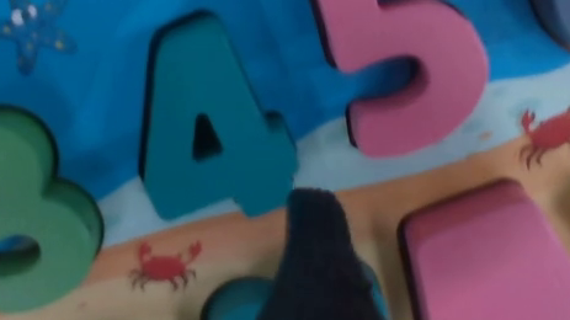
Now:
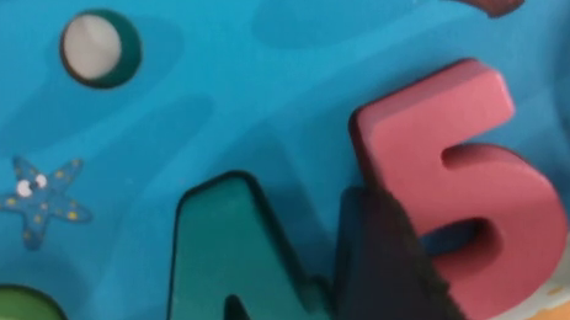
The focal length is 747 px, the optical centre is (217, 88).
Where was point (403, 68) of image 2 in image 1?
out of view
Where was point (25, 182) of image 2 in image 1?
[18, 11]
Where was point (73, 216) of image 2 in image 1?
[60, 45]
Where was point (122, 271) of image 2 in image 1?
[102, 97]
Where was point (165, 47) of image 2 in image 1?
out of view
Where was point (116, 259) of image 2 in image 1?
[97, 85]
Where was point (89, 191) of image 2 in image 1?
[74, 23]
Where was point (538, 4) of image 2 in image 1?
out of view
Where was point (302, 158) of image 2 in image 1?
out of view
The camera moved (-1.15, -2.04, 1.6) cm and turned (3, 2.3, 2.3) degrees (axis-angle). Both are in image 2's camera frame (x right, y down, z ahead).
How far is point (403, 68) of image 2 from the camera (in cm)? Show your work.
In image 1: out of view, so can't triangulate
Depth by eye ≈ 11.7 cm
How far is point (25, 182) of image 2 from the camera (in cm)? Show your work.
In image 1: (18, 11)
Lens distortion: small
Without the rotation = (18, 11) rotated by (-3, -2.3, -2.3) degrees = (-16, 58)
Shift in y = 58 - 182 = -124 px
Pixels from centre = 58 - 88 = -30 px
Depth = (focal length · move down - pixels from centre · move ahead) / shift = (747 · (-2.04) - (-30) · 1.6) / (-124) = (-1523.88 - (-48)) / (-124) = -1475.88 / (-124) = 11.9 cm
